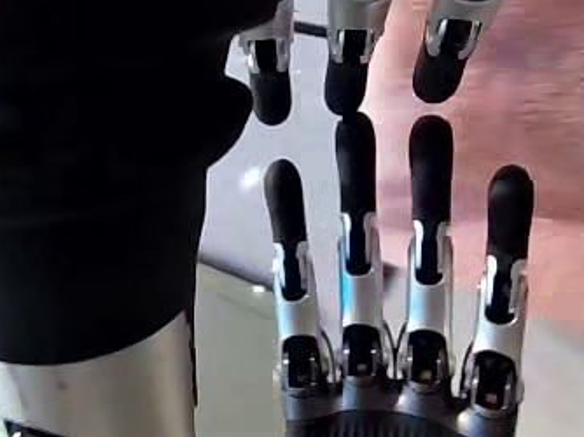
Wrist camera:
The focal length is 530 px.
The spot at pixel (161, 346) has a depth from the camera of 8.4 centimetres.
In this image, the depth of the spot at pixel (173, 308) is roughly 8.1 centimetres.
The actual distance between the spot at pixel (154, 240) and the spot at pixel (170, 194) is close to 0.7 centimetres.
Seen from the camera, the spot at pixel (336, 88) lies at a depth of 17.1 centimetres.
